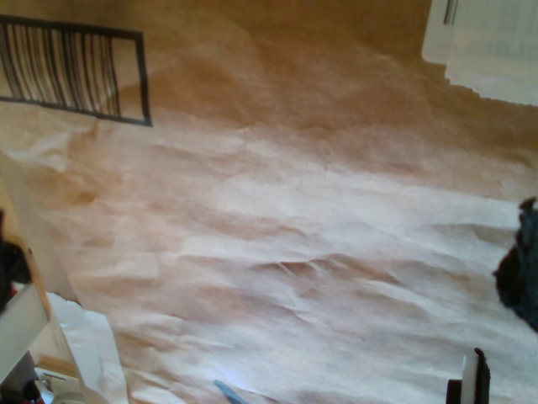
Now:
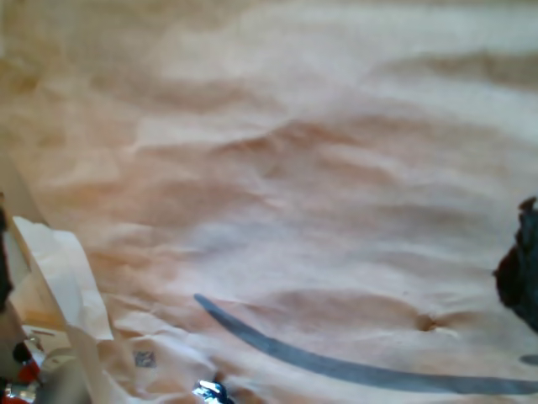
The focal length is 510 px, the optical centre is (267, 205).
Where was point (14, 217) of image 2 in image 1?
[47, 293]
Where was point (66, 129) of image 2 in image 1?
[115, 235]
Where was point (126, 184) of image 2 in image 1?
[164, 282]
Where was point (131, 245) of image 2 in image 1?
[159, 331]
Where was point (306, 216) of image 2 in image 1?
[336, 332]
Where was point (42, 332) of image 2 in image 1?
[54, 376]
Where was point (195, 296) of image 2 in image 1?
[215, 382]
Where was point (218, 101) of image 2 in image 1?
[266, 231]
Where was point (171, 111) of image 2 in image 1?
[219, 233]
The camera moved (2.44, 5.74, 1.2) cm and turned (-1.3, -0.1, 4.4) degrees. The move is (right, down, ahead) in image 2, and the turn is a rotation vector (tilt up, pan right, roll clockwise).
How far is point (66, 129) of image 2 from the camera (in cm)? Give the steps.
Match in image 1: (115, 235)
Lens distortion: small
Without the rotation = (115, 235) rotated by (1.3, 0.1, -4.4) degrees = (118, 235)
Parallax in y = 235 - 129 = 106 px
Pixels from centre = 235 - 205 = 30 px
Depth = (focal length * move down - pixels from centre * move ahead) / parallax = (510 * 5.74 - 30 * 1.2) / 106 = (2927.4 - 36) / 106 = 2891.4 / 106 = 27.3 cm
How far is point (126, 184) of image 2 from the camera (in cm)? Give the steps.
Match in image 1: (164, 282)
Lens distortion: small
Without the rotation = (164, 282) rotated by (1.3, 0.1, -4.4) degrees = (171, 278)
Parallax in y = 278 - 184 = 94 px
Pixels from centre = 278 - 205 = 73 px
Depth = (focal length * move down - pixels from centre * move ahead) / parallax = (510 * 5.74 - 73 * 1.2) / 94 = (2927.4 - 87.6) / 94 = 2839.8 / 94 = 30.2 cm
